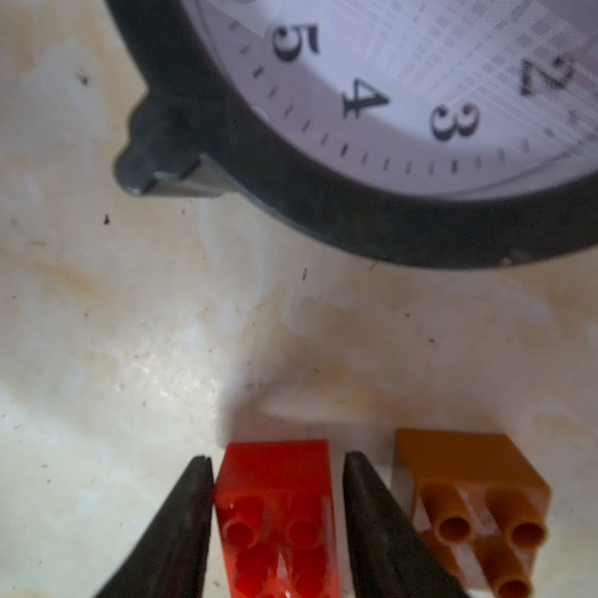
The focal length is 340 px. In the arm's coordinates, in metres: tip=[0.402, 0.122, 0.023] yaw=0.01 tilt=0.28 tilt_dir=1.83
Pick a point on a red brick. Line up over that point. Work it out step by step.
Red brick: at (278, 517)
Going straight down, the gripper lands at: (274, 486)
Gap right in the image: about 0.002 m
Gap up in the image: about -0.001 m
Image right, in the arm's axes = (cos(yaw), sin(yaw)) = (cos(0.01), sin(0.01)) = (1.000, 0.010)
Image up, in the arm's axes = (-sin(yaw), cos(yaw)) = (-0.010, 1.000)
Move = gap right * image right + gap up * image up = 0.002 * (1.000, 0.010) + (-0.001) * (-0.010, 1.000) = (0.002, -0.001) m
New position = tip + move = (0.402, 0.122) + (0.002, -0.001) = (0.404, 0.121) m
Distance to move = sqrt(0.002^2 + (-0.001)^2) = 0.002 m
Already lined up (within 0.02 m)? 0.002 < 0.02, so yes
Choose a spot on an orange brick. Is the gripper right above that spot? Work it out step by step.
Orange brick: at (470, 481)
Going straight down, the gripper lands at: (274, 486)
Gap right in the image: about 0.048 m
Gap up in the image: about 0.012 m
Image right, in the arm's axes = (cos(yaw), sin(yaw)) = (cos(0.01), sin(0.01)) = (1.000, 0.010)
Image up, in the arm's axes = (-sin(yaw), cos(yaw)) = (-0.010, 1.000)
Move = gap right * image right + gap up * image up = 0.048 * (1.000, 0.010) + 0.012 * (-0.010, 1.000) = (0.048, 0.012) m
New position = tip + move = (0.402, 0.122) + (0.048, 0.012) = (0.450, 0.134) m
Distance to move = sqrt(0.048^2 + 0.012^2) = 0.049 m
Lined up (within 0.02 m)? 0.049 >= 0.02, so no
